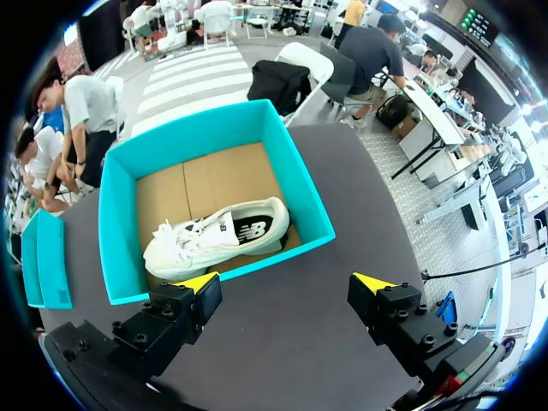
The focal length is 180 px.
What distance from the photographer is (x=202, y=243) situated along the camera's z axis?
25.3cm

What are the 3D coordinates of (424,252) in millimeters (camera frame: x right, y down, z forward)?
(1340, 402, 1338)

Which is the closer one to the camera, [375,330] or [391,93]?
[375,330]

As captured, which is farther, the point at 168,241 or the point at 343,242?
the point at 343,242

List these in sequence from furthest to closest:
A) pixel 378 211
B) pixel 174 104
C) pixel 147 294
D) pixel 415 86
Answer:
pixel 174 104 > pixel 415 86 > pixel 378 211 > pixel 147 294

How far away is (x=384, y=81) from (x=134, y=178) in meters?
2.390

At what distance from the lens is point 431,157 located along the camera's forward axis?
52.31 inches

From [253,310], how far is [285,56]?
1313mm

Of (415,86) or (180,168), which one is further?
(415,86)

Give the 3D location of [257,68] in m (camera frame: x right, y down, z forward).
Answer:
(-0.177, -0.881, 0.847)

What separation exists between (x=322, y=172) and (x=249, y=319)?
38.5cm

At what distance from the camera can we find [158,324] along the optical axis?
0.152 feet

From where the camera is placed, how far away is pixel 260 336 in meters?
0.298

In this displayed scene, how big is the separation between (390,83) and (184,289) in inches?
132.80

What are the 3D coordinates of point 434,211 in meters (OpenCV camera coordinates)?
(1.349, 0.011, 1.230)

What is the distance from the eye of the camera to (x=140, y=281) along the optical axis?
25.6cm

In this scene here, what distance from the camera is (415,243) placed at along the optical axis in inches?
53.09

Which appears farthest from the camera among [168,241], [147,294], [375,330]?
[168,241]

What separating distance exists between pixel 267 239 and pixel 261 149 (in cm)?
25.4

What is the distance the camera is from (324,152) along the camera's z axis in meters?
0.475

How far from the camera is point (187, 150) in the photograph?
1.163 ft

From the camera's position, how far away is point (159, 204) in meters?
0.341

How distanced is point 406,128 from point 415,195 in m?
0.801
